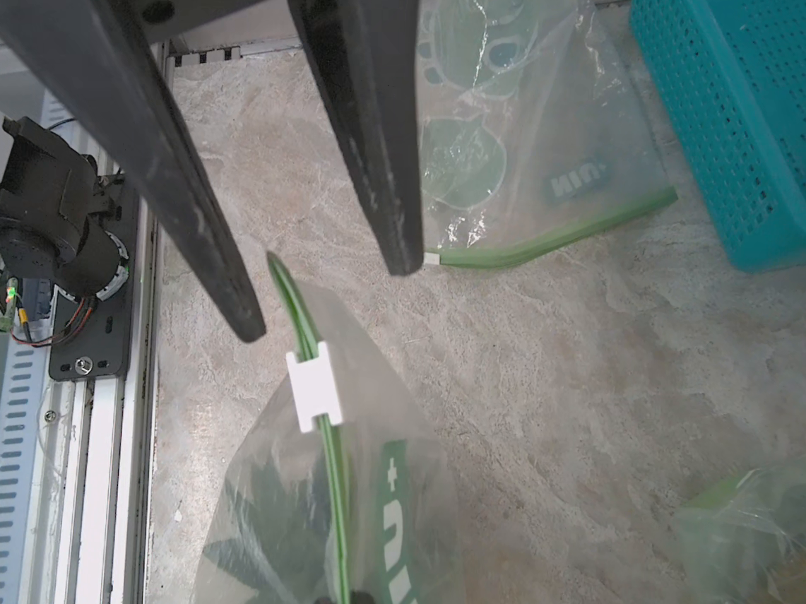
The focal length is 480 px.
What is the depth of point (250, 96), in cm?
52.6
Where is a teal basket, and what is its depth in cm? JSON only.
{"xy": [799, 0], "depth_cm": 47.3}
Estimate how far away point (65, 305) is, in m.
0.453
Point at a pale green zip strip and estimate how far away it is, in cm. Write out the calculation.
Location: (484, 259)
Endpoints: (444, 265), (654, 210)
Size in the image = √((654 - 444)² + (265 - 210)²) = 217 px
Real size ≈ 19.5 cm
Depth = focal length × real size / size in the image = 480 × 19.5 / 217 = 43.1 cm
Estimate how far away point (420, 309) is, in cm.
42.8
